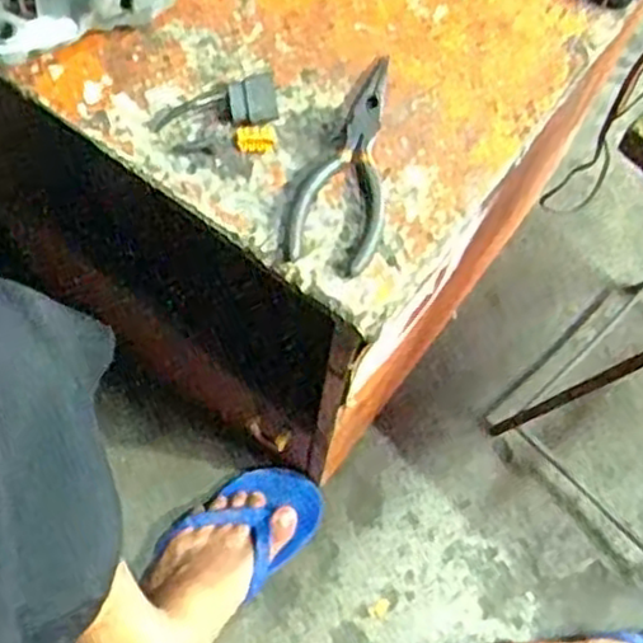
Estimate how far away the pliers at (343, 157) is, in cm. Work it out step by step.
Edges: (389, 60), (344, 270)
Real size across the line of sight ≈ 12.7 cm
Size in the image = √((389 − 344)² + (270 − 60)²) = 215 px
Focal length ≈ 860 px
Distance = focal length × real size / size in the image = 860 × 12.7 / 215 = 50.8 cm
